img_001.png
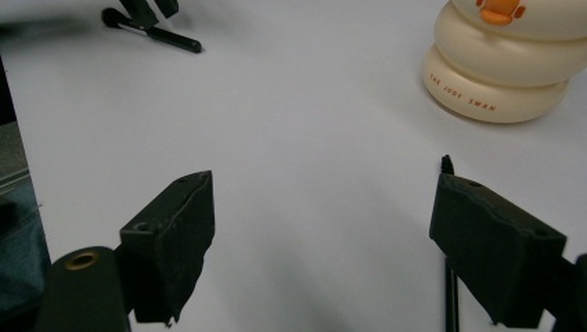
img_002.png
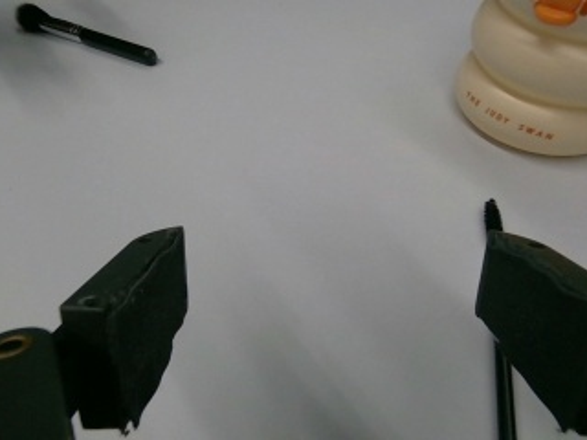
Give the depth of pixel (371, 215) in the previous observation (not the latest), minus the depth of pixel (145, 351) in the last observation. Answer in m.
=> 0.105
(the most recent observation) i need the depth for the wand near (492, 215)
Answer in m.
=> 0.194
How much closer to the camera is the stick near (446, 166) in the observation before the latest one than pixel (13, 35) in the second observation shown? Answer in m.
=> 0.150
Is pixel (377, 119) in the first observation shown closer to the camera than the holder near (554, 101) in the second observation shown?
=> No.
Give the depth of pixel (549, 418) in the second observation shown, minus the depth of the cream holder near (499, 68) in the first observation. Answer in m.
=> -0.050
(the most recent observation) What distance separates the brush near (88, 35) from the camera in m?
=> 0.319
